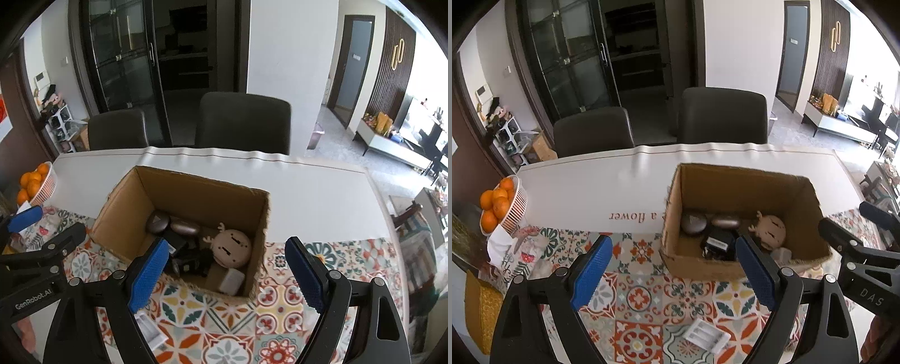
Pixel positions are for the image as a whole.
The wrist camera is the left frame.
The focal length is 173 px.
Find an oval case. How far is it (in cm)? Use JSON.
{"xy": [185, 228], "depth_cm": 32.2}
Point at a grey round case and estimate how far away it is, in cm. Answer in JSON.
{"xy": [157, 222], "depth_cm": 33.5}
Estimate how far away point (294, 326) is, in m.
0.23
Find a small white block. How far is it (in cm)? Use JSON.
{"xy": [231, 280], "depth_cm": 24.9}
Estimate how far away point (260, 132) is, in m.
0.64
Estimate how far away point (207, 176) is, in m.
0.47
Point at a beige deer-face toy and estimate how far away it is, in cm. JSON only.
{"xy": [233, 248], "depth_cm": 29.2}
